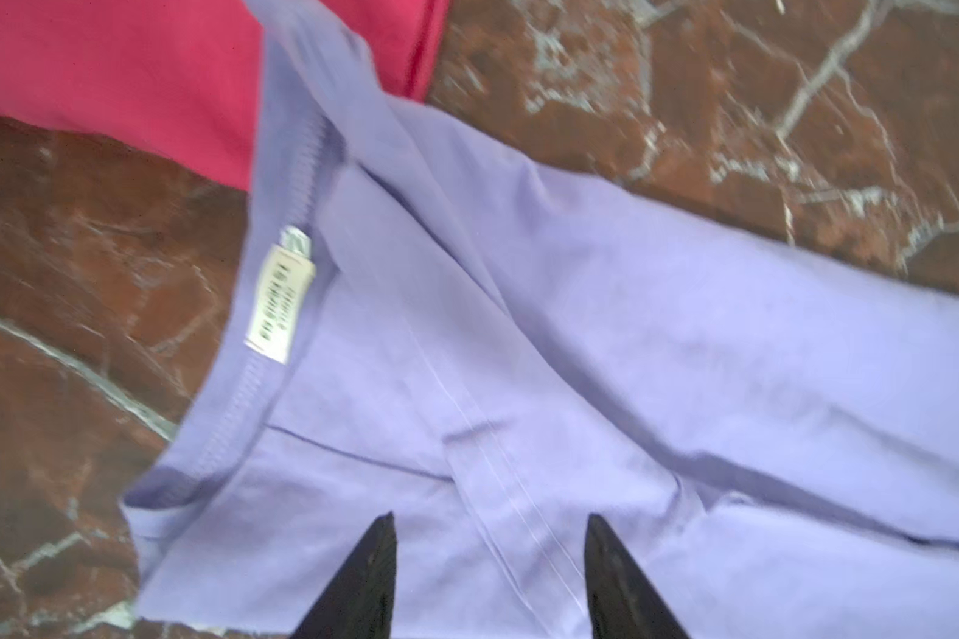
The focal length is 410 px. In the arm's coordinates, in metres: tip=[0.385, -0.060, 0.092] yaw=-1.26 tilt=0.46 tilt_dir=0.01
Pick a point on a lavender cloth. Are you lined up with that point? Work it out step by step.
Lavender cloth: pixel (558, 353)
Going straight down, the gripper lands at: (461, 444)
Offset right in the image ≈ 0.042 m
Offset up in the image ≈ 0.031 m
Image right, in the arm's axes = (cos(yaw), sin(yaw)) = (cos(-1.26), sin(-1.26)) = (0.306, -0.952)
Image up, in the arm's axes = (-sin(yaw), cos(yaw)) = (0.952, 0.306)
Move = offset right × image right + offset up × image up = 0.042 × (0.306, -0.952) + 0.031 × (0.952, 0.306) = (0.042, -0.030) m
Target = tip + move = (0.385, -0.060) + (0.042, -0.030) = (0.427, -0.090) m
Length of the move = √(0.042² + (-0.030)²) = 0.052 m
Lined up (within 0.02 m)? 0.052 ≥ 0.02, so no
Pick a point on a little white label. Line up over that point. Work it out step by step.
Little white label: pixel (286, 272)
Going straight down, the gripper lands at: (461, 444)
Offset right in the image ≈ -0.064 m
Offset up in the image ≈ 0.063 m
Image right, in the arm's axes = (cos(yaw), sin(yaw)) = (cos(-1.26), sin(-1.26)) = (0.306, -0.952)
Image up, in the arm's axes = (-sin(yaw), cos(yaw)) = (0.952, 0.306)
Move = offset right × image right + offset up × image up = -0.064 × (0.306, -0.952) + 0.063 × (0.952, 0.306) = (0.040, 0.080) m
Target = tip + move = (0.385, -0.060) + (0.040, 0.080) = (0.425, 0.020) m
Length of the move = √(0.040² + 0.080²) = 0.089 m
Lined up before moving (within 0.02 m)? 0.089 ≥ 0.02, so no
